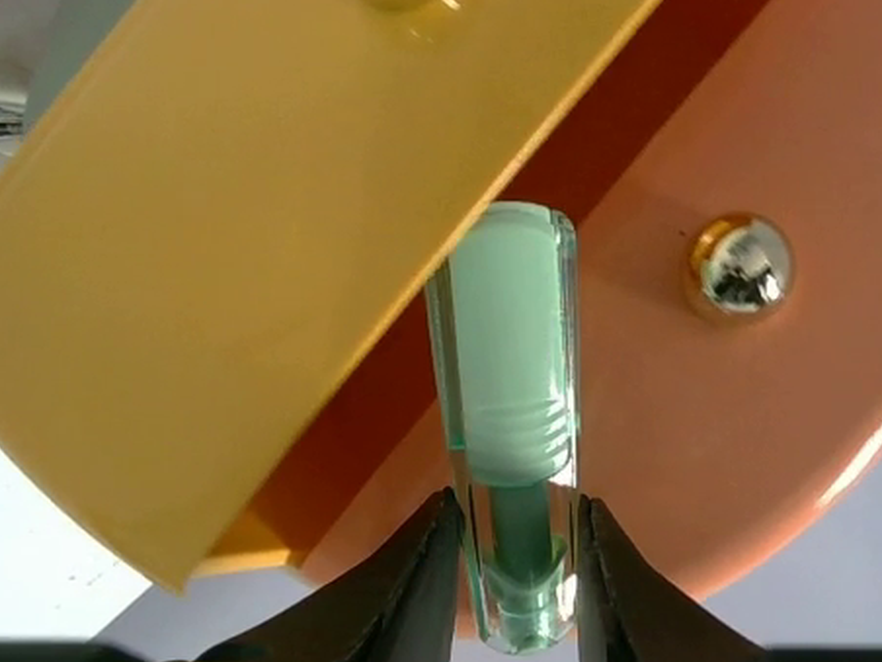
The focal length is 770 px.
[INFO] width of the small chrome knob at (738, 278) in scene: 0.021 m
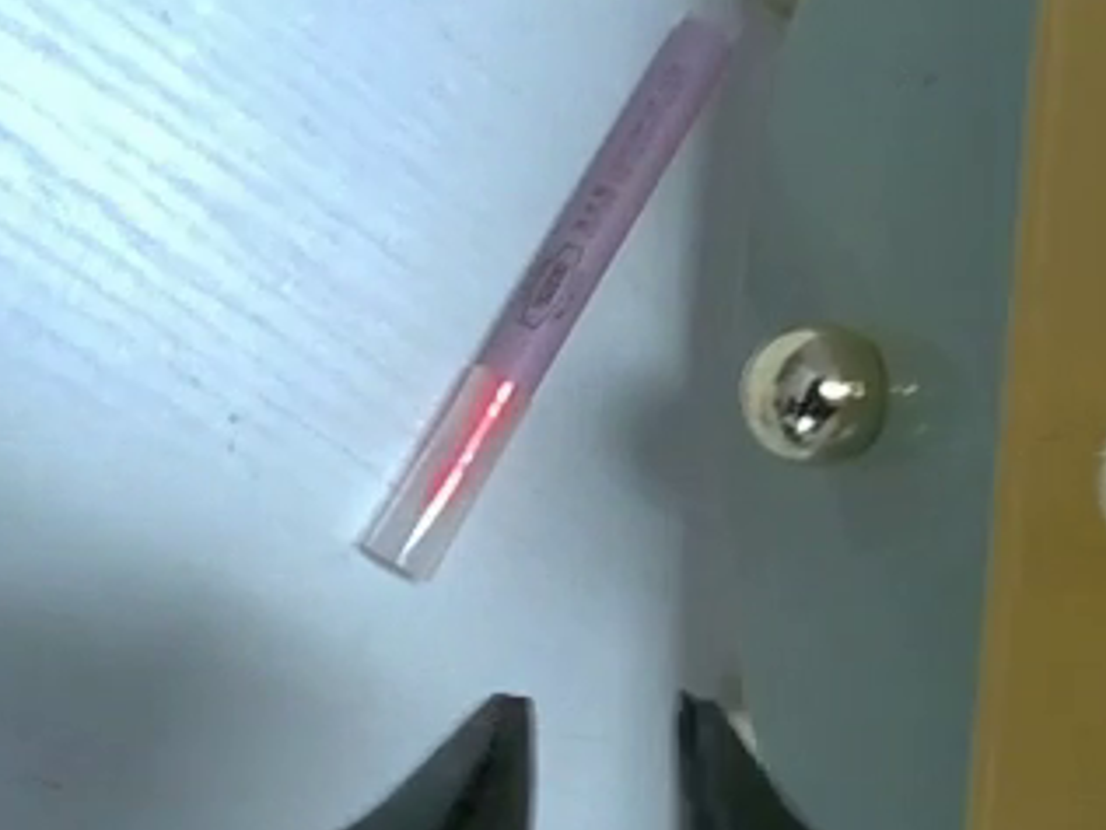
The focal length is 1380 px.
[INFO] width of the brass knob at (810, 390) in scene: 0.023 m
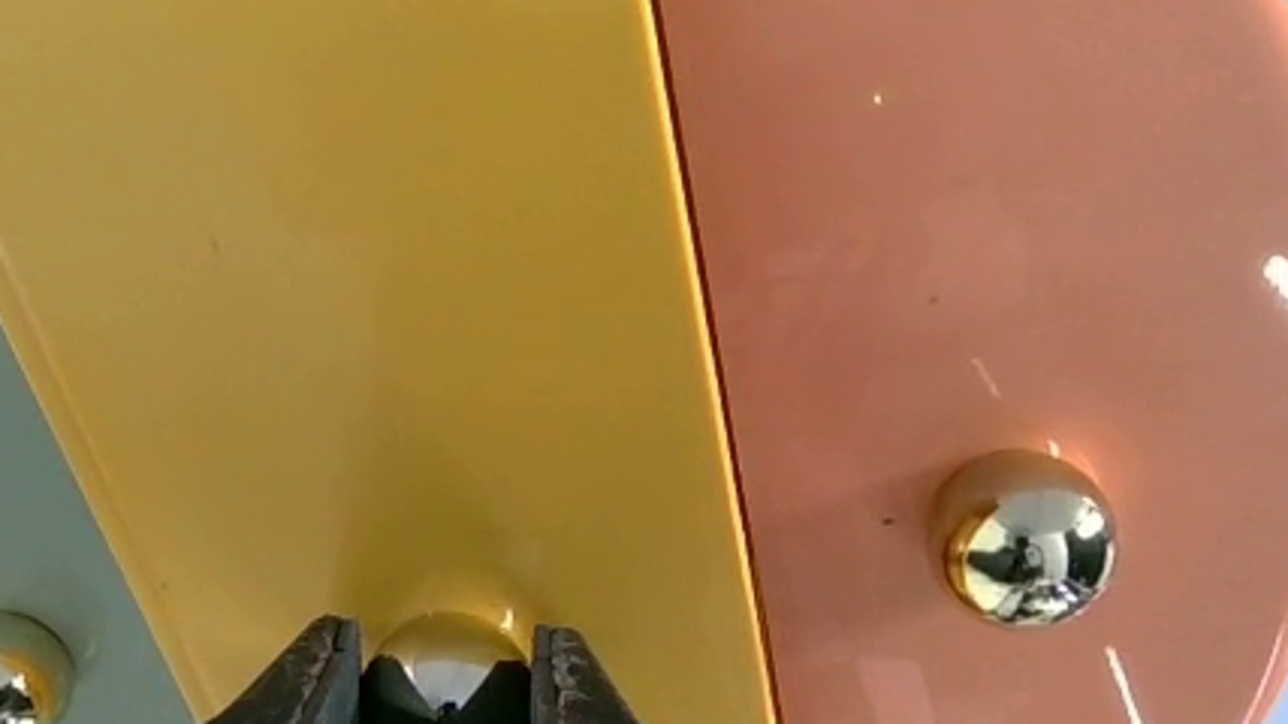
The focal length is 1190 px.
[INFO] width of the small gold knob at (1027, 526) in scene: 0.021 m
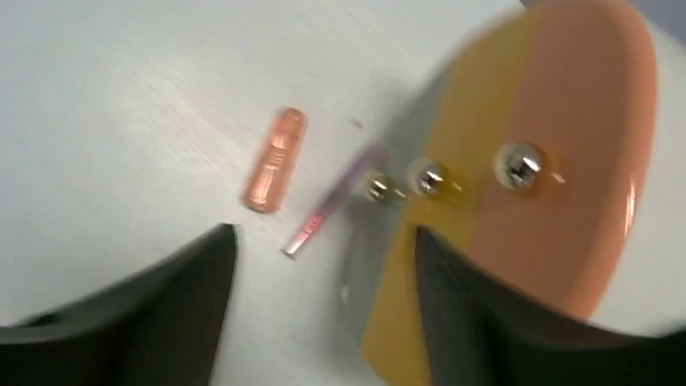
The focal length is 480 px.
[INFO] width of the orange marker at (266, 184) in scene: 0.027 m
